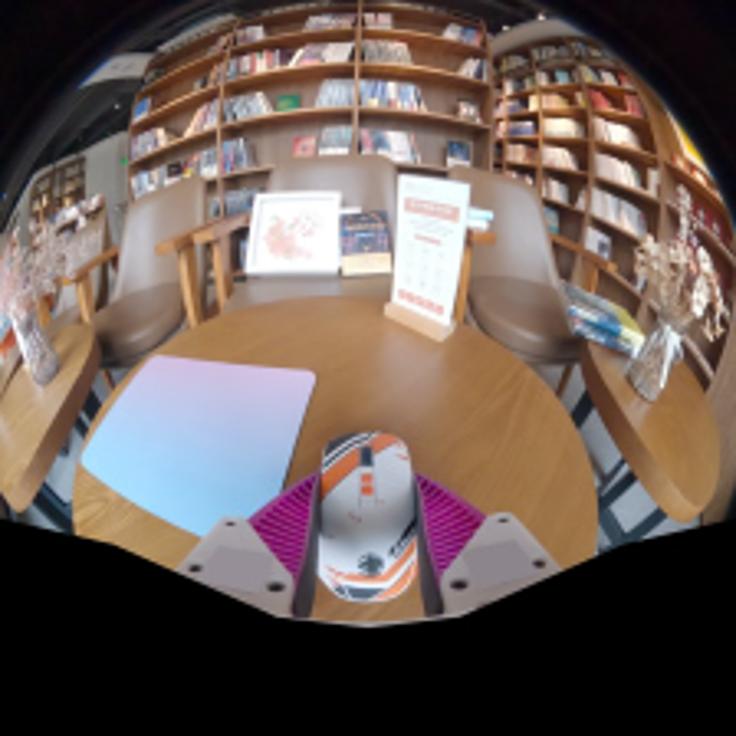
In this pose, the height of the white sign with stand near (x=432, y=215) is 20.1 cm.
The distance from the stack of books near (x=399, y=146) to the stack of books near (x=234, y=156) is 103.1 cm.
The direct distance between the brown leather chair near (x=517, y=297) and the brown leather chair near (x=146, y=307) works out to 115.9 cm.
